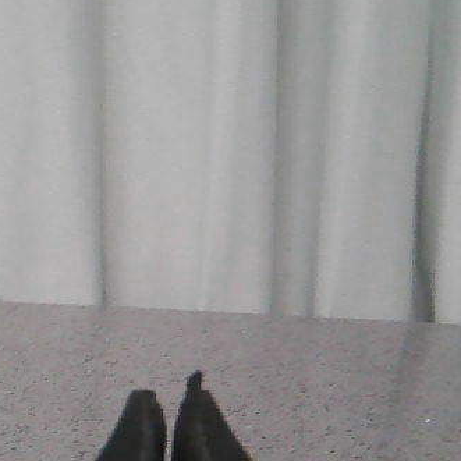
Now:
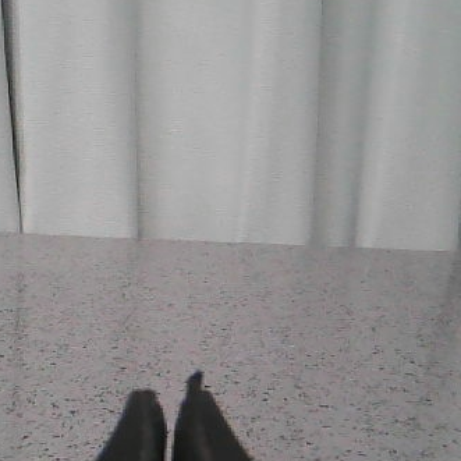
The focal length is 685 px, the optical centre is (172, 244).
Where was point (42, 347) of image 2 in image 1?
[3, 429]
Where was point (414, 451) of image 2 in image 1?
out of view
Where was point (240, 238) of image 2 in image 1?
[202, 307]
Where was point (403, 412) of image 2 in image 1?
out of view
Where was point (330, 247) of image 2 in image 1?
[289, 316]
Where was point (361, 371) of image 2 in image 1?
[313, 453]
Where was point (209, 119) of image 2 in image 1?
[173, 192]
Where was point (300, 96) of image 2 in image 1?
[259, 173]
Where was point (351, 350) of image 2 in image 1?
[305, 430]
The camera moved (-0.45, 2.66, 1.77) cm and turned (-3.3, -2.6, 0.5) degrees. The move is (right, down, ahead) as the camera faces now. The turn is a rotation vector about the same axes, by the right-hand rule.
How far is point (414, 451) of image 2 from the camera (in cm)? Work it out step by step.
Match in image 1: out of view, so can't triangulate
Depth ≈ 31.4 cm
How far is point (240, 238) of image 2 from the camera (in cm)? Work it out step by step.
Match in image 1: (202, 307)
Lens distortion: small
With the camera's turn undone = (202, 307) rotated by (3.3, 2.6, -0.5) degrees = (233, 267)
Disparity in y = 267 - 238 = 29 px
Pixels from centre = 267 - 244 = 23 px
Depth = (focal length × move down - pixels from centre × move ahead) / disparity = (685 × 2.66 - 23 × 1.77) / 29 = (1822.1 - 40.71) / 29 = 1781.39 / 29 = 61.4 cm
